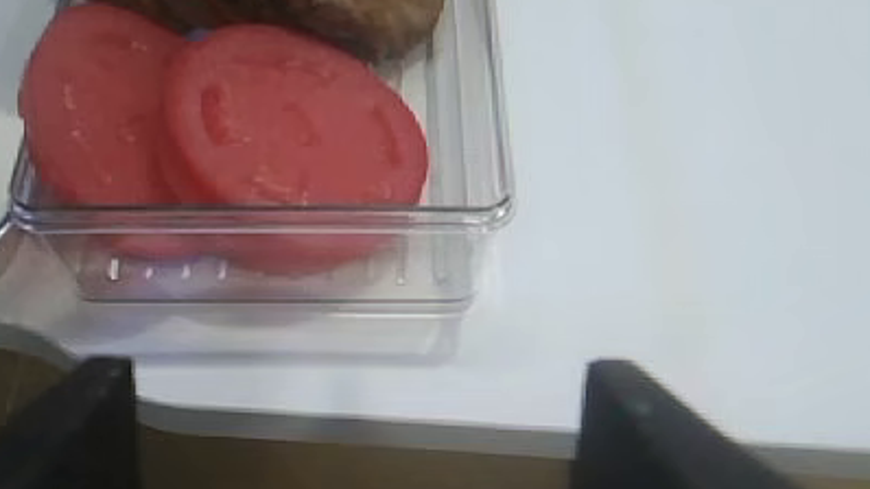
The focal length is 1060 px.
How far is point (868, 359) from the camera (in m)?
0.308
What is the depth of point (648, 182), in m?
0.348
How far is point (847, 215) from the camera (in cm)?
33.9
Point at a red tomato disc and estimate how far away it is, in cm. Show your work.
Pixel: (97, 70)
Edges: (20, 100), (159, 108)
Apparent size = √((159 - 20)² + (108 - 100)²) = 139 px
True size ≈ 4.0 cm
Distance from the camera = focal length · true size / apparent size = 1060 · 4.0 / 139 = 30.5 cm
